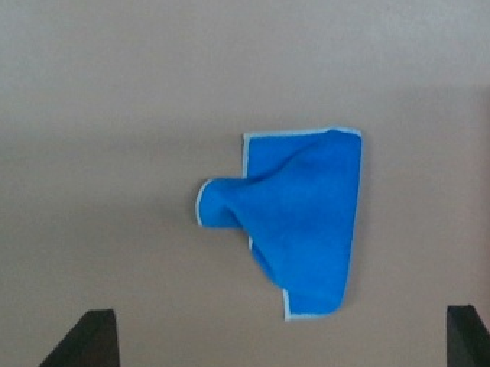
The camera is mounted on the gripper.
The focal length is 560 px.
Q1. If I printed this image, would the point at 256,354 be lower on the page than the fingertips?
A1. Yes.

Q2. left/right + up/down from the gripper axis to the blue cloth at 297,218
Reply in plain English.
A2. Shift 0.011m to the left and 0.102m down.

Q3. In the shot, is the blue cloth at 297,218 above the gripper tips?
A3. Yes.

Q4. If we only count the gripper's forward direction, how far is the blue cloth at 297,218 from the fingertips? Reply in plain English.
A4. About 0.418m, forward only.

